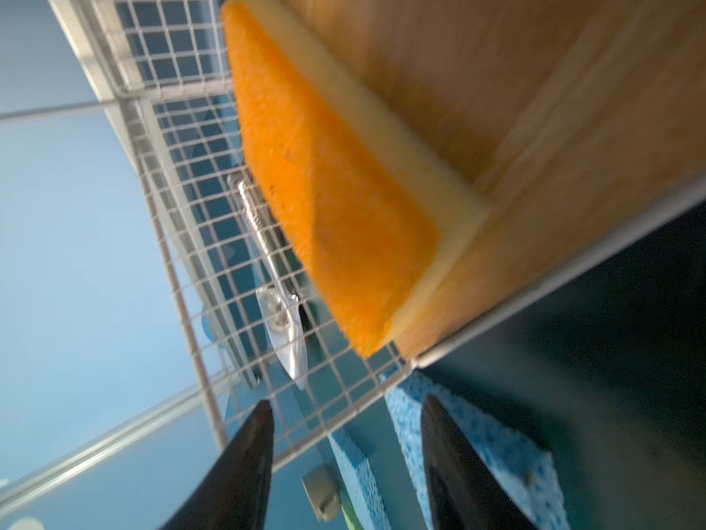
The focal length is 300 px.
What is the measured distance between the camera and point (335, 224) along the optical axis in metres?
0.090

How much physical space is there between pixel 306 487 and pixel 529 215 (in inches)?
24.30

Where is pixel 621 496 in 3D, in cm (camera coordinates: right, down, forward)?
(6.8, 5.5, 8.3)

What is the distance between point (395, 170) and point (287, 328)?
286 mm

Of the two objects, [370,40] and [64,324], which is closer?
[370,40]

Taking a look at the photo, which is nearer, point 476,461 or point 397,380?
point 476,461

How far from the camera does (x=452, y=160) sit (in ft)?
0.232

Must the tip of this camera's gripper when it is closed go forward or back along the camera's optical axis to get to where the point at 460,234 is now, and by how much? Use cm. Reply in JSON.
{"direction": "back", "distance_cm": 3.1}

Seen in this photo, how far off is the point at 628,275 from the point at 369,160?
0.185 ft

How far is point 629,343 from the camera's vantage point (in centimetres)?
6.6

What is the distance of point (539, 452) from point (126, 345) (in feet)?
2.071

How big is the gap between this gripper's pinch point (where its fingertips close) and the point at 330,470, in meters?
0.559

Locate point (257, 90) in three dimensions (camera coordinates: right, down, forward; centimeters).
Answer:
(-3.4, -5.8, 10.0)

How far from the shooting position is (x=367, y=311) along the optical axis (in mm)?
94

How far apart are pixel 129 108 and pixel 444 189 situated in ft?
0.671

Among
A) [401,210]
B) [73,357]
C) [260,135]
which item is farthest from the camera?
[73,357]

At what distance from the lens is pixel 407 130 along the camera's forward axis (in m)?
0.076

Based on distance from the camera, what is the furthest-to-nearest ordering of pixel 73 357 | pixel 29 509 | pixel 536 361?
1. pixel 29 509
2. pixel 73 357
3. pixel 536 361

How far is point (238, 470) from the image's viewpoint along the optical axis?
7.7cm

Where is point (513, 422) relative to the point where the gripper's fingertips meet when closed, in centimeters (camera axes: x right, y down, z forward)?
(5.8, 0.5, 0.7)

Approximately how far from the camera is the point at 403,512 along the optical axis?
10.35 inches

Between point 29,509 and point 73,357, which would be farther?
point 29,509

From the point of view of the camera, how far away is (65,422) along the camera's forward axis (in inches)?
21.88

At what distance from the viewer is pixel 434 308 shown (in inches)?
3.98

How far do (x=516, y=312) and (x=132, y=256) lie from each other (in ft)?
1.642

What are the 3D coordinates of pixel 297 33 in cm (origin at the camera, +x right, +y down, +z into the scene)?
(-1.8, -7.1, 9.2)

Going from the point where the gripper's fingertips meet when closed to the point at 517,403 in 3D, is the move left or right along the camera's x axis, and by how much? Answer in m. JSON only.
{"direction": "right", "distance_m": 0.057}
